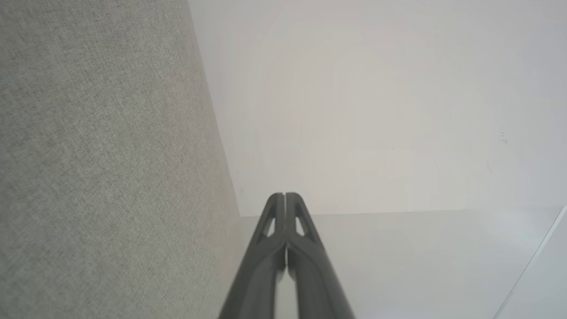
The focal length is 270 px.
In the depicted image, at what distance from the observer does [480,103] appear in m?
0.542

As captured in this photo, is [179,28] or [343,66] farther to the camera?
[343,66]

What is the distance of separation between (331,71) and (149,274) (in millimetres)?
478

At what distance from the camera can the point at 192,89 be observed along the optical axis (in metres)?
0.313

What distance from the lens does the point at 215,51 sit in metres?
0.564

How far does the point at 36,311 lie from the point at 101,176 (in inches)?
3.04

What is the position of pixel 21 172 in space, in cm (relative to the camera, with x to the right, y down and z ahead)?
(-12.4, 0.6, 12.4)

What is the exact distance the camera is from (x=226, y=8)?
51.5 centimetres

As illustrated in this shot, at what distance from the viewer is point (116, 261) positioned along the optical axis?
0.183 meters

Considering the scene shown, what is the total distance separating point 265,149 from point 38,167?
0.569 m

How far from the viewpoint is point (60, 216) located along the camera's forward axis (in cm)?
14.4

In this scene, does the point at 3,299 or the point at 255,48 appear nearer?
the point at 3,299

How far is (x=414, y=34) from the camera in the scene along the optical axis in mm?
496

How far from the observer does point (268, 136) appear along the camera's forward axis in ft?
2.192

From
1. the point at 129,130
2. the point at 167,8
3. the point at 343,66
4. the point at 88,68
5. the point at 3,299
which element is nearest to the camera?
the point at 3,299

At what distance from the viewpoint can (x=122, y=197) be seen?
0.189m

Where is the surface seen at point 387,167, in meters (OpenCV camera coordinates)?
(0.250, 0.018, 0.651)

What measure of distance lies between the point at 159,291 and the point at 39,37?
0.201m

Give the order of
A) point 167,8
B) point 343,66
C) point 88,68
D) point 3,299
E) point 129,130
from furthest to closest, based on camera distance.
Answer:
point 343,66, point 167,8, point 129,130, point 88,68, point 3,299

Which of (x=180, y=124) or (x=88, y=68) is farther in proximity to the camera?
(x=180, y=124)

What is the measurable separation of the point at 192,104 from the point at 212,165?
9.1 centimetres

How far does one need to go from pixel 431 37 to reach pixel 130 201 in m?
0.557

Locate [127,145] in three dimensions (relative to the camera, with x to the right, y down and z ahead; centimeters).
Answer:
(-11.3, -1.0, 19.5)
